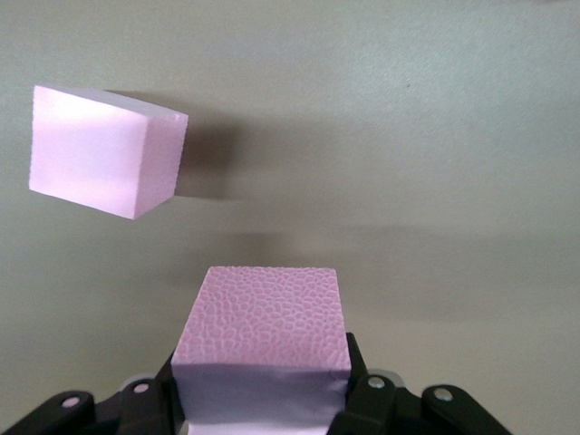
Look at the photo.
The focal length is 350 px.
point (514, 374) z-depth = 27.3 centimetres
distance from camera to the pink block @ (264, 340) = 12.1 centimetres
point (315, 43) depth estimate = 21.3 centimetres
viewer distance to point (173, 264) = 27.1 centimetres
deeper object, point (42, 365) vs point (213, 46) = point (42, 365)
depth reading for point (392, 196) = 23.8 centimetres
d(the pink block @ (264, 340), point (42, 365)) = 30.5 centimetres
